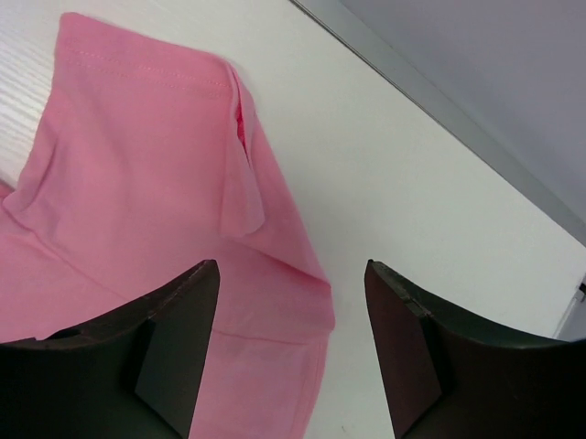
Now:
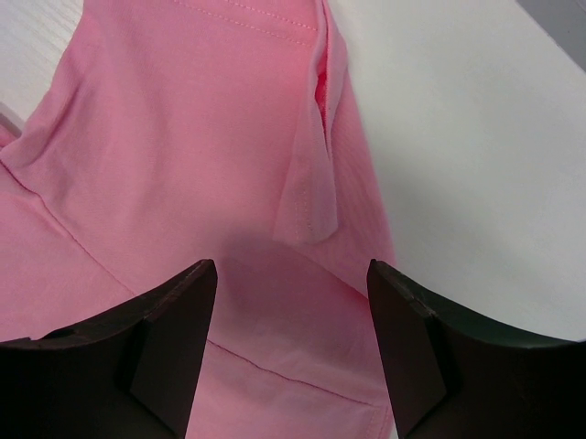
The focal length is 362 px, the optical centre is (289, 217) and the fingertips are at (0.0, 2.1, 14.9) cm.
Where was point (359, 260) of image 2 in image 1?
[283, 241]
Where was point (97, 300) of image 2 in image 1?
[90, 305]
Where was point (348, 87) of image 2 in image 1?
[258, 124]
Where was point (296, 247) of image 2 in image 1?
[236, 238]
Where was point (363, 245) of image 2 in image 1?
[285, 231]
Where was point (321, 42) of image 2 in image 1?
[235, 97]
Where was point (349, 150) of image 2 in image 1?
[265, 168]
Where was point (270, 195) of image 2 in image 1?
[214, 205]
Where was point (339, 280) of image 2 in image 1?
[272, 258]
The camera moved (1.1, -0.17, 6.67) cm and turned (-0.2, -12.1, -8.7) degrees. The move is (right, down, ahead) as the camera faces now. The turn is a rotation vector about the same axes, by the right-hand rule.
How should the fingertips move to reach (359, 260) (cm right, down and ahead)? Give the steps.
Match in image 1: (283, 241)
Lens distortion: small
With the camera's turn undone = (283, 241) rotated by (0.2, 12.1, 8.7) degrees = (356, 245)
Shift in y = 245 − 260 = -15 px
Pixels from centre = 245 − 217 = 28 px
Depth = (focal length × move down − pixels from centre × move ahead) / shift = (362 × (-0.17) − 28 × 6.67) / (-15) = (-61.54 − 186.76) / (-15) = -248.3 / (-15) = 16.6 cm
Right of the camera = (x − centre x) × depth / focal length = (359 − 289) × 16.6 / 362 = 3.2 cm
Down from the camera = (y − centre y) × depth / focal length = (260 − 217) × 16.6 / 362 = 2.0 cm
From the fingertips = (right, down, depth) − fingertips = (3.2, 2.0, 16.6) − (0.0, 2.1, 14.9) = (3.2, -0.1, 1.7) cm
Between the fingers? maybe
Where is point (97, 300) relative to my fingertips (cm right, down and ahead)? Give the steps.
Match in image 1: (90, 305)
Lens distortion: small
With the camera's turn undone = (90, 305) rotated by (0.2, 12.1, 8.7) degrees = (171, 273)
Shift in x = 171 − 97 = 74 px
Pixels from centre = 171 − 289 = -118 px
Depth = (focal length × move right − pixels from centre × move ahead) / shift = (362 × 1.1 − (-118) × 6.67) / 74 = (398.2 − (-787.06)) / 74 = 1185.26 / 74 = 16.0 cm
Right of the camera = (x − centre x) × depth / focal length = (97 − 289) × 16.0 / 362 = -8.5 cm
Down from the camera = (y − centre y) × depth / focal length = (300 − 217) × 16.0 / 362 = 3.7 cm
From the fingertips = (right, down, depth) − fingertips = (-8.5, 3.7, 16.0) − (0.0, 2.1, 14.9) = (-8.5, 1.6, 1.1) cm
Between the fingers? no
